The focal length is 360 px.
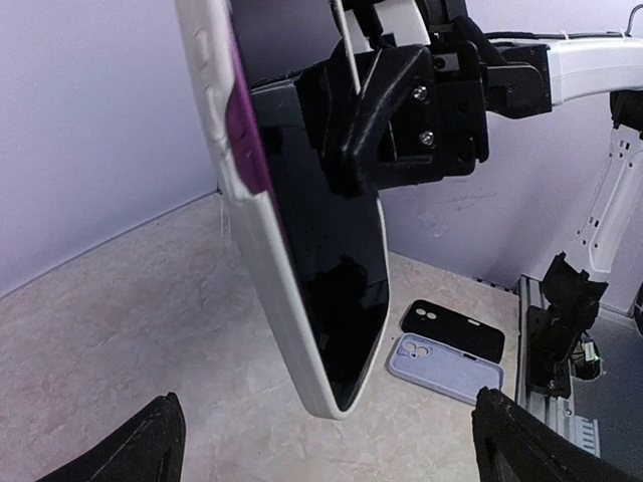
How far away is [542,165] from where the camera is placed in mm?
549

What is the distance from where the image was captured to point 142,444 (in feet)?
0.228

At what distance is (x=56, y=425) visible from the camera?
264 millimetres

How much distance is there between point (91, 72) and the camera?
0.467m

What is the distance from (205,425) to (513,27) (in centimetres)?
73.7

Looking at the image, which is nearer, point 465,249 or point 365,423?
point 365,423

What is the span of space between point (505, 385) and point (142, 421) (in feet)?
1.480

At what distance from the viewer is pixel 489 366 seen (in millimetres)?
417

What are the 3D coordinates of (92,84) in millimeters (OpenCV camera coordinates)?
(-393, -268, 478)

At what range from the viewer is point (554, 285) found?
40.7 centimetres

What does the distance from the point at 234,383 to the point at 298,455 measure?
0.369 feet

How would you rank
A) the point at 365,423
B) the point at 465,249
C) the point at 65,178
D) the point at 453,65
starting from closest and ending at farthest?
the point at 453,65 → the point at 365,423 → the point at 65,178 → the point at 465,249

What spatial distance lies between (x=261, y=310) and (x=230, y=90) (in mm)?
442

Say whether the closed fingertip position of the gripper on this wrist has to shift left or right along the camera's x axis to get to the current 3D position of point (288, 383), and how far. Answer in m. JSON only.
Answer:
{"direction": "left", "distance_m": 0.039}

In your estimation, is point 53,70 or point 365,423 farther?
point 53,70

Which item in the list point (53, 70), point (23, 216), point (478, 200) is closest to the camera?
point (53, 70)

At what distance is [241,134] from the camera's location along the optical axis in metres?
0.070

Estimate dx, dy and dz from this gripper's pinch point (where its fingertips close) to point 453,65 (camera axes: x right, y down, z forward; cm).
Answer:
(6.4, -13.8, 5.9)

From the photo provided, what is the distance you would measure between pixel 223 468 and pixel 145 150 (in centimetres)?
59.7

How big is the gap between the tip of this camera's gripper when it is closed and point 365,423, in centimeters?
28.7

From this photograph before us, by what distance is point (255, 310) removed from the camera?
0.483 m

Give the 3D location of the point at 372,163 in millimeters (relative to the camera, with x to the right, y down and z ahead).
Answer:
(17, -26, 117)

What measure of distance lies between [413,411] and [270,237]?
13.99 inches

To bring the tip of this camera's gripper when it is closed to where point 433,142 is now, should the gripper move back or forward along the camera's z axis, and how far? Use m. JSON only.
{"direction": "forward", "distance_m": 0.061}

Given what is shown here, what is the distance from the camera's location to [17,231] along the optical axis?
1.412 ft

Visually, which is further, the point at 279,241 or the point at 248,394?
the point at 248,394

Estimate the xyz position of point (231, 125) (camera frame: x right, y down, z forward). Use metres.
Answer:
(-0.019, -0.024, 0.069)
